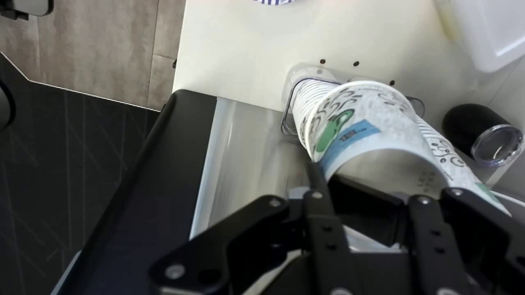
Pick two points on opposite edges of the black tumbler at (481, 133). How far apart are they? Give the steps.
Real span: about 8.5 cm
Endpoints: (467, 154), (496, 114)
Span in the image = sqrt((496 - 467)^2 + (154 - 114)^2) = 49 px
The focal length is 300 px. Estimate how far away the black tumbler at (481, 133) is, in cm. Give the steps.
Distance from the camera = focal length * real span / span in the image = 300 * 8.5 / 49 = 52.0 cm
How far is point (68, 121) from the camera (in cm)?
155.3
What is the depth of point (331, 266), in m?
0.078
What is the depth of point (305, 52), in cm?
52.2
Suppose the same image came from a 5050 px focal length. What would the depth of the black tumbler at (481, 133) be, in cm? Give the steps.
Distance from the camera = focal length * real span / span in the image = 5050 * 8.5 / 49 = 876.0 cm
